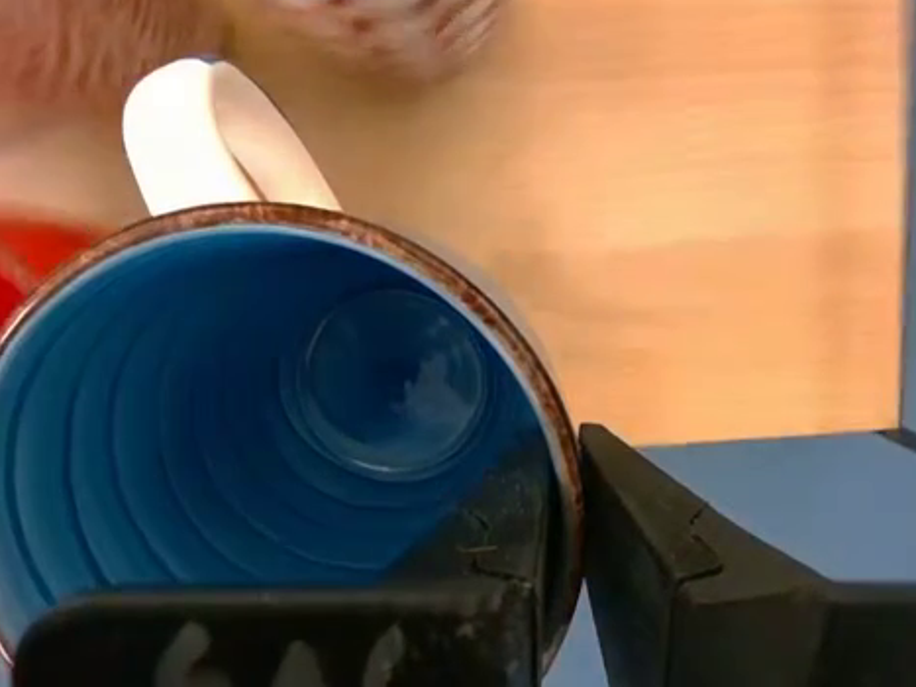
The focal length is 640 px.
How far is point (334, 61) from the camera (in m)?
0.211
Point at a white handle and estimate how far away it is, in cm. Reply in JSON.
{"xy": [212, 146], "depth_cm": 10.4}
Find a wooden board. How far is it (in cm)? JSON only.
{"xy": [652, 159], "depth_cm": 21.5}
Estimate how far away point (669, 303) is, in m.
0.222
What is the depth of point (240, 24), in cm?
21.0
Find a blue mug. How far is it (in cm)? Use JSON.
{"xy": [259, 385], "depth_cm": 14.4}
